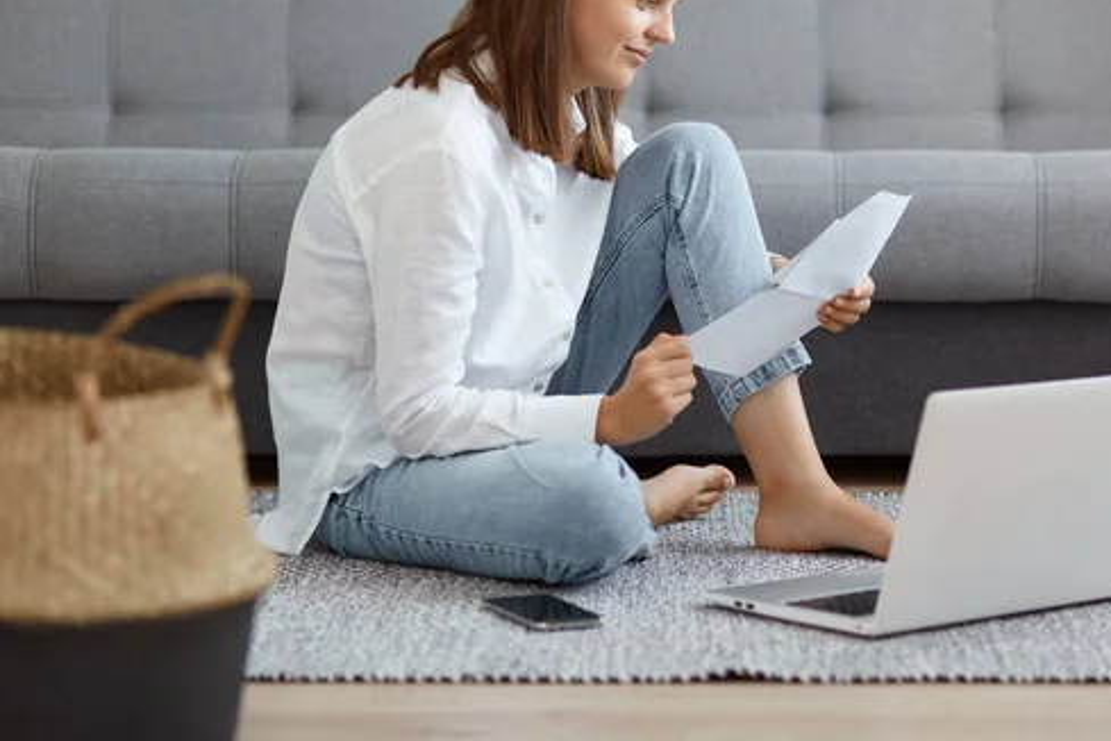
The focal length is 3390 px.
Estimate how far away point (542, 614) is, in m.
3.19
